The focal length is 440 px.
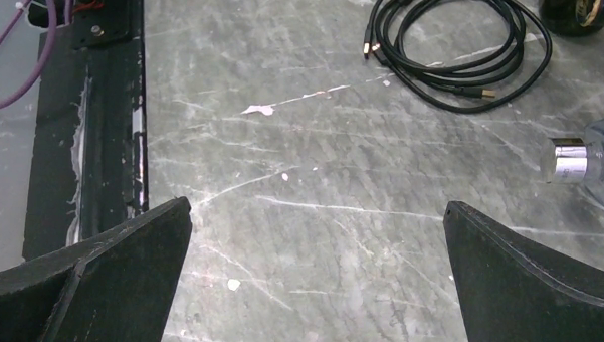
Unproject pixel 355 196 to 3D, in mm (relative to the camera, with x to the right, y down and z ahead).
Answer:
(49, 23, 395)

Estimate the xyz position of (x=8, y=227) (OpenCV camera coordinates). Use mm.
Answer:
(-283, 54, 440)

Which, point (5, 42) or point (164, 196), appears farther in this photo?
point (5, 42)

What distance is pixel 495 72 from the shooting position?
42.4 cm

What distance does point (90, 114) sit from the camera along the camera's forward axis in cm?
48.5

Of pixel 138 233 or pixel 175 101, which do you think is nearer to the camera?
pixel 138 233

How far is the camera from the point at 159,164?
44.6 centimetres

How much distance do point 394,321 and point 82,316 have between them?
0.293 meters

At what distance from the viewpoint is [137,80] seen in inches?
19.59

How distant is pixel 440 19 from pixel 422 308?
1.008ft

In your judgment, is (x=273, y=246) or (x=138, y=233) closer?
(x=138, y=233)

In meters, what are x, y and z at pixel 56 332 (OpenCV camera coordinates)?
(-0.045, 0.029, 0.083)

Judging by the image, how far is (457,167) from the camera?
39.0 centimetres

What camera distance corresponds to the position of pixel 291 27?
1.630ft

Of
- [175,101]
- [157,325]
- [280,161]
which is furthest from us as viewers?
[175,101]

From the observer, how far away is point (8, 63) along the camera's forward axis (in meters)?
0.542

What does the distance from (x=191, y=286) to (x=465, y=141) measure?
28.0cm

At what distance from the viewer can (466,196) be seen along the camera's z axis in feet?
1.237

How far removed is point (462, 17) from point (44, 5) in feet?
1.688

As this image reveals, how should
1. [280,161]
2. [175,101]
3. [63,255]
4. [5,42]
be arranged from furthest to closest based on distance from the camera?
[5,42], [175,101], [280,161], [63,255]

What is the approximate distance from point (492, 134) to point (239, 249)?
0.257m

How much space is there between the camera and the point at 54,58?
53.2 centimetres

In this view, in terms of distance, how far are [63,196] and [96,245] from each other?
38.7 cm
